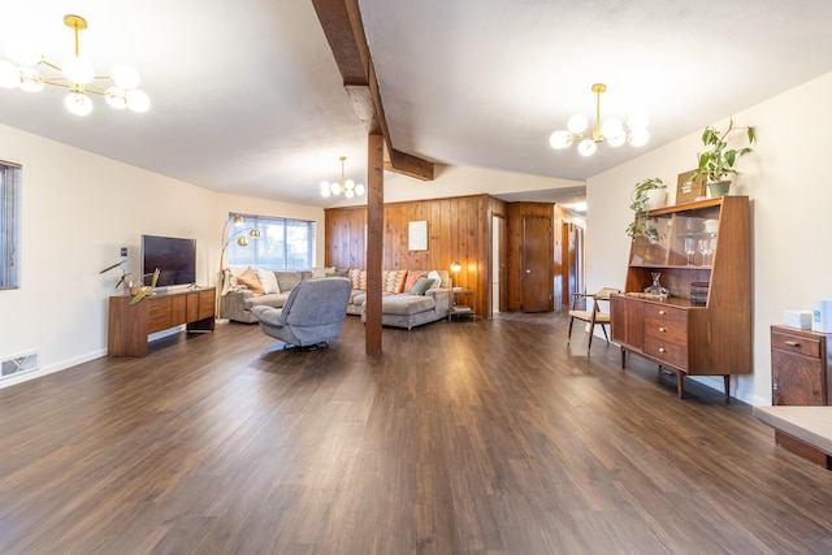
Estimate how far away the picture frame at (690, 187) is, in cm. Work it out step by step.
Opposite edges: (690, 170), (690, 202)
Real size ≈ 31.1 cm
Apparent size = 202 − 170 = 32 px
Focal length ≈ 370 px
Depth = focal length × real size ÷ apparent size = 370 × 31.1 ÷ 32 = 359.6 cm
